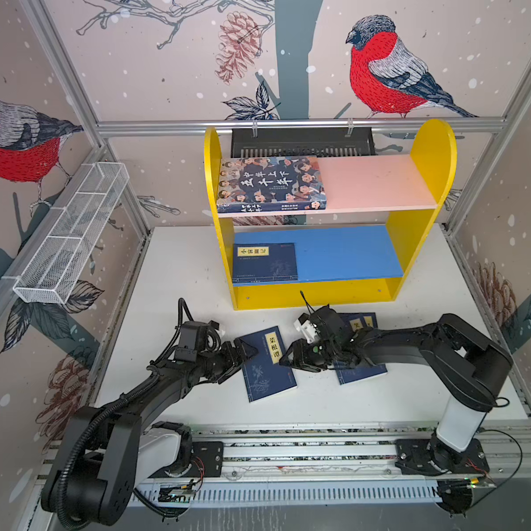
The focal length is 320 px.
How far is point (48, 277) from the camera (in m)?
0.705
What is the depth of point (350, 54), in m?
0.834
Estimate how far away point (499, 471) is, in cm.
72.7
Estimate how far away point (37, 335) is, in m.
0.749
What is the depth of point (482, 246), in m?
1.099
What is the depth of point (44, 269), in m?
0.707
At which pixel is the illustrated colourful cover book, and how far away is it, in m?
(248, 184), 0.716 m
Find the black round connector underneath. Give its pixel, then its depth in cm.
(460, 498), 71.4 cm
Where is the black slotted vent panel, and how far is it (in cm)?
(245, 143), 93.1 cm
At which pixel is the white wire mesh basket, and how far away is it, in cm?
(71, 228), 80.3 cm
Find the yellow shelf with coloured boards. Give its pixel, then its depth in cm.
(356, 253), 96.4 cm
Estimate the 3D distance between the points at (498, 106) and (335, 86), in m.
0.468
